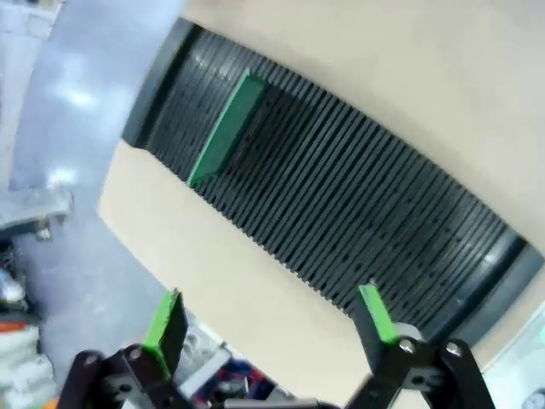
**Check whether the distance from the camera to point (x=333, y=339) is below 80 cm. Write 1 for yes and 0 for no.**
1

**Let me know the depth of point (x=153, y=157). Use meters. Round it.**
0.40 m

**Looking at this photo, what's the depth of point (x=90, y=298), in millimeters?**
1916 mm

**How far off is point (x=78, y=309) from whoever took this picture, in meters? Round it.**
2.03 m

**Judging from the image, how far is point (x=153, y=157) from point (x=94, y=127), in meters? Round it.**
1.67 m

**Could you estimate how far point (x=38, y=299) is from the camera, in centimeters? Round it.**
239 cm

